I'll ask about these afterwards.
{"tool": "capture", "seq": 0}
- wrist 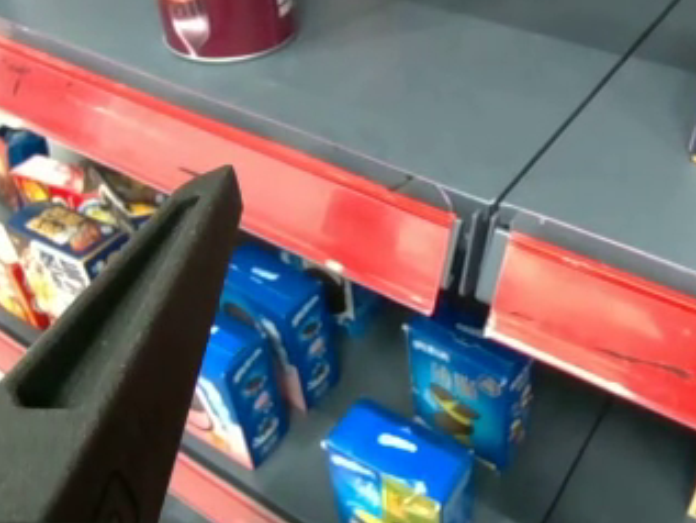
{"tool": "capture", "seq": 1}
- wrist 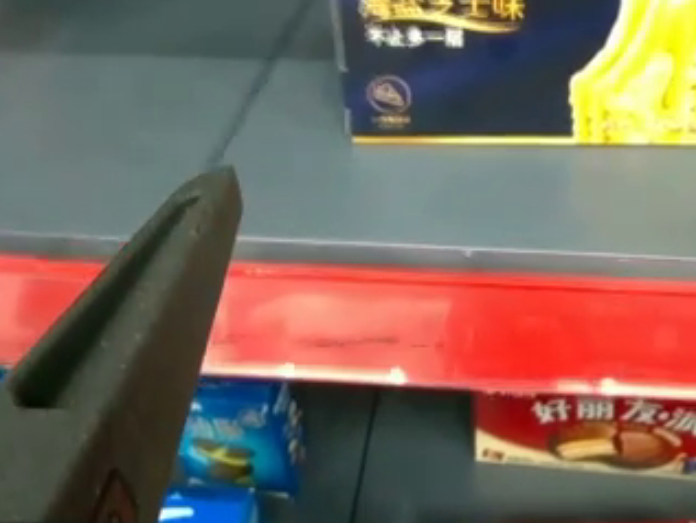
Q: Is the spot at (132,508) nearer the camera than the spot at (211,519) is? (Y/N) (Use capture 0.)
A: Y.
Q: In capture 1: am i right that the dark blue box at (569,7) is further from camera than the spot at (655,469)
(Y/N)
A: N.
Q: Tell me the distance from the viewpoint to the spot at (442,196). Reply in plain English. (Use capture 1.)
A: The spot at (442,196) sits about 282 millimetres away.
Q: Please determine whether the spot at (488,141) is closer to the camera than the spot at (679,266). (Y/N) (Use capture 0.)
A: N.
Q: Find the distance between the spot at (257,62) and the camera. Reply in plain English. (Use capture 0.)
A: It's about 363 millimetres away.
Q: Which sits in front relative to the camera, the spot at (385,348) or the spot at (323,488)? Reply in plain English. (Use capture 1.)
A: I'd say the spot at (385,348).
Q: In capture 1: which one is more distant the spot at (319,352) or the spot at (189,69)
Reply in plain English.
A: Probably the spot at (189,69).
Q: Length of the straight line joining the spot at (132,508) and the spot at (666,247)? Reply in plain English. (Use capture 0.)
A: About 208 millimetres.
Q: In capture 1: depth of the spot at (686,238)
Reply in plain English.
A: It's about 245 millimetres away.
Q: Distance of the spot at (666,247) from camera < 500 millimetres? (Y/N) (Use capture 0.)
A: Y.
